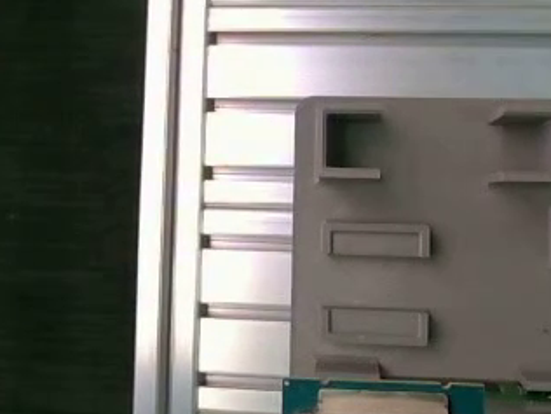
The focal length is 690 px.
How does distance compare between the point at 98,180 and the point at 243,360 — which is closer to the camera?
the point at 243,360

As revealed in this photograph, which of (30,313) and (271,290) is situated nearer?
(271,290)

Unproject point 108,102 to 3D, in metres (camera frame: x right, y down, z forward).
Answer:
(-0.306, -0.193, 1.262)

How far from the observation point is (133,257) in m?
1.257

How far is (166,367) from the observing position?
1.355 ft

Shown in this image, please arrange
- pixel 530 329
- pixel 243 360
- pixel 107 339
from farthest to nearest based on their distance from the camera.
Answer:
pixel 107 339 → pixel 243 360 → pixel 530 329

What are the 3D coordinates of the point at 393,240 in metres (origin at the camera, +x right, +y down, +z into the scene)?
(0.064, 0.018, 0.376)

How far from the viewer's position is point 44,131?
1278mm

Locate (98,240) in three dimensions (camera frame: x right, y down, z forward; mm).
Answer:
(-322, 59, 1266)

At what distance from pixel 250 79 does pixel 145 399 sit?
195 millimetres

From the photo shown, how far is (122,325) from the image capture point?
1.257 metres

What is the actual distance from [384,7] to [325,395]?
0.961ft

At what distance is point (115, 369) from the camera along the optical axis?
1257 mm

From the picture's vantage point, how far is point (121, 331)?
1257mm

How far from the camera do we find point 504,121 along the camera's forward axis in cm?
36.7

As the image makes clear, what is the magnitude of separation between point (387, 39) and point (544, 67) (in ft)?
0.293

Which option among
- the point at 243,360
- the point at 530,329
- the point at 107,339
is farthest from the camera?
the point at 107,339

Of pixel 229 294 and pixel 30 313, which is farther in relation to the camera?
pixel 30 313

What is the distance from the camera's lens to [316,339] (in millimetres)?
389

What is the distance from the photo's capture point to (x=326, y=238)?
0.379 metres

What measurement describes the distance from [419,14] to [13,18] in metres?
1.089

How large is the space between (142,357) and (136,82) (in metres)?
0.919

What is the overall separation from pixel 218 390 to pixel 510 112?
22.3cm
